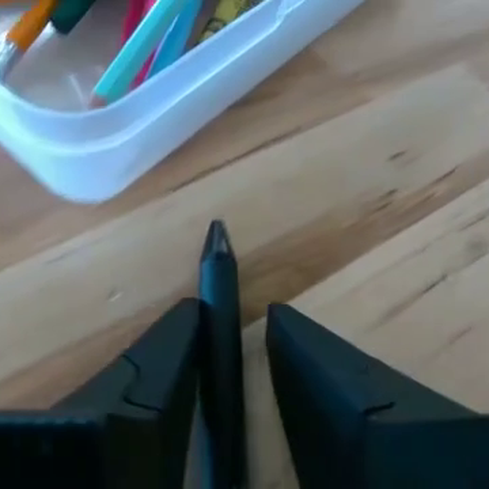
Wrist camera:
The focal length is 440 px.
Suppose the picture is drawn on a screen starting at its top row. Which shows up first, the orange pencil @ 23,33 or the black pen @ 223,401? -> The orange pencil
Which way in the image should the black pen @ 223,401 be dragged so it ends up nearer the orange pencil @ 23,33, right or left? -> Left
If a cloth is pulled across the picture starting from the left edge, which gets covered first: the black pen @ 223,401 or the orange pencil @ 23,33? -> The orange pencil
